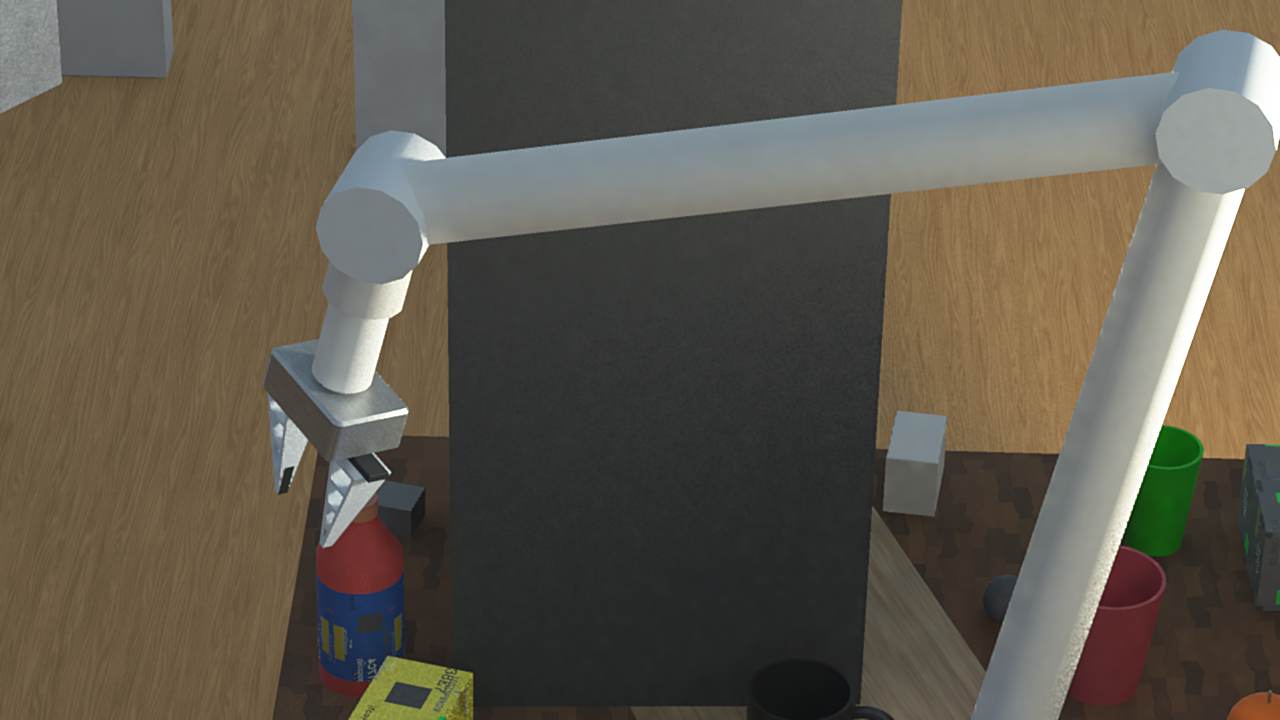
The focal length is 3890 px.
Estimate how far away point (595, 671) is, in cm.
298.2
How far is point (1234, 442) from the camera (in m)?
4.464
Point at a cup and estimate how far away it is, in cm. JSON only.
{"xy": [1165, 493], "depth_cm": 314.3}
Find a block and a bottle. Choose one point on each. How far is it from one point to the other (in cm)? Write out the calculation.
Block: at (915, 463), depth ≈ 320.1 cm
Bottle: at (359, 603), depth ≈ 295.7 cm
Offset across the image ≈ 45.2 cm
Depth offset = 320.1 − 295.7 = 24.4 cm
Distance = √(offset across the image² + depth offset²) = √(45.2² + 24.4²) = 51.4 cm
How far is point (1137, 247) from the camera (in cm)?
235.6
